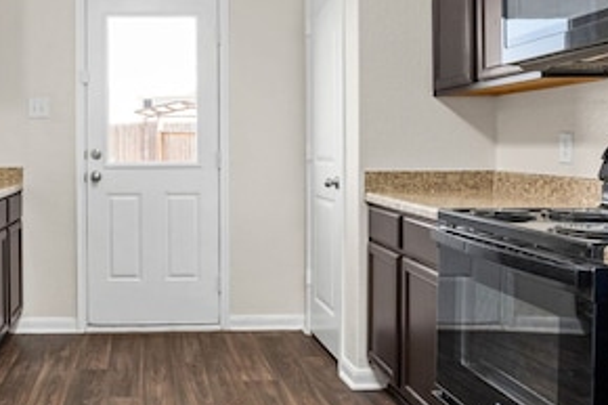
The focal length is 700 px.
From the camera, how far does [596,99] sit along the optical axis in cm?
279

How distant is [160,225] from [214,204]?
13.6 inches

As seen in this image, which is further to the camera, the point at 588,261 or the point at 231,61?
the point at 231,61

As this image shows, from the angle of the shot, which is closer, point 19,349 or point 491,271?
point 491,271

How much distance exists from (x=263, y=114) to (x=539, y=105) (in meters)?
1.58

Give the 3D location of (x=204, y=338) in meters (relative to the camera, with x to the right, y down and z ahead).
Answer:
(-0.58, 0.77, 4.02)

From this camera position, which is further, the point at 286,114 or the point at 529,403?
the point at 286,114

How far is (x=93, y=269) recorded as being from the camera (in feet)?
13.2

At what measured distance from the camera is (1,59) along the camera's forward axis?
3842mm

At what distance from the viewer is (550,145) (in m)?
3.07

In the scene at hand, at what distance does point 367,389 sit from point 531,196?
43.0 inches

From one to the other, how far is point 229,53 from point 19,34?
1.25m

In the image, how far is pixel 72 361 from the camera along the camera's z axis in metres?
3.51

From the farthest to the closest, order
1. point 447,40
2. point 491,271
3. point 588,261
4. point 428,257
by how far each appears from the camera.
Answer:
point 447,40, point 428,257, point 491,271, point 588,261

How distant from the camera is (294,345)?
398cm

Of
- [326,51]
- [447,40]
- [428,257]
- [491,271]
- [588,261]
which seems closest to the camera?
[588,261]

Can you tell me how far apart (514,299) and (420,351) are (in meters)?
0.88

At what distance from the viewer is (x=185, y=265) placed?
4.15 m

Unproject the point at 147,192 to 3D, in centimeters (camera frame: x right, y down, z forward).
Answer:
(-92, -6, 406)

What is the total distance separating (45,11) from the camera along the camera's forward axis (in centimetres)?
387

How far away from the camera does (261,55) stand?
4127mm

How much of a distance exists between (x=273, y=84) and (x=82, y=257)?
1.51 meters

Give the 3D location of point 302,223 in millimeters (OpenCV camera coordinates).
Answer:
(-25, 118, 4265)
